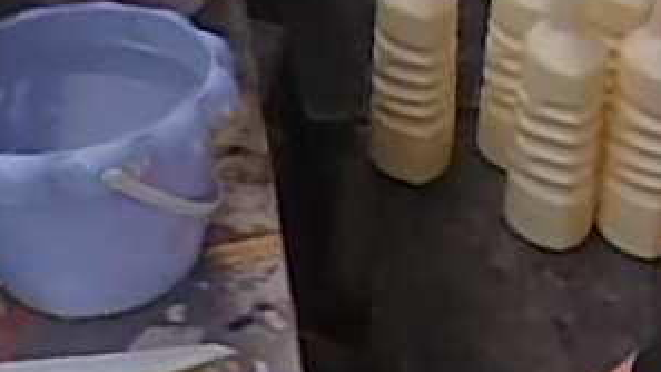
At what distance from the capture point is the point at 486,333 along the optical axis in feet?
3.308

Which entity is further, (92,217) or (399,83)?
(399,83)

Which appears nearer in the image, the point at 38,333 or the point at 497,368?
the point at 38,333

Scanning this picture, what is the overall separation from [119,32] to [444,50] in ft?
1.709

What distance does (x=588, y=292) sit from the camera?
1.042 m

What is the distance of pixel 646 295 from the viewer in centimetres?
105.2

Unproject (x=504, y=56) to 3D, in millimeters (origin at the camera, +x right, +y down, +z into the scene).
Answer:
(157, -117, 1140)

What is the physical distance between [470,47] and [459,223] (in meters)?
0.589

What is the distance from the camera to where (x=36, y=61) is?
67.9 cm

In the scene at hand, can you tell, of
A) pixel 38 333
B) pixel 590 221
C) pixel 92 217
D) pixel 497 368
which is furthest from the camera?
pixel 590 221

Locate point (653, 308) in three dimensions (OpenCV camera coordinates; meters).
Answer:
(0.270, 0.102, 1.045)

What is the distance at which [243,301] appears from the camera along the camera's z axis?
644 mm

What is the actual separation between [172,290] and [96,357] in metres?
0.056

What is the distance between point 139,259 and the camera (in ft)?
2.001

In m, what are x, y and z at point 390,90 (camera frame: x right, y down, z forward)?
(0.055, -0.087, 1.147)

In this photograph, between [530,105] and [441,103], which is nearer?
[530,105]

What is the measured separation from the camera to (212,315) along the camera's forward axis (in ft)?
2.081

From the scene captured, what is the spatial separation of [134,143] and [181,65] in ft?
0.307

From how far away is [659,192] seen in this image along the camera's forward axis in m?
1.063

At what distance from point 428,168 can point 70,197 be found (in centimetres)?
67.2

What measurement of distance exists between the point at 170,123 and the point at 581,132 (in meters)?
0.546

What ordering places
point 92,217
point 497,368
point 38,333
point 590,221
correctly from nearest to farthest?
1. point 92,217
2. point 38,333
3. point 497,368
4. point 590,221

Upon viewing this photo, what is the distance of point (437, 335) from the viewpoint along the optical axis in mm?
995
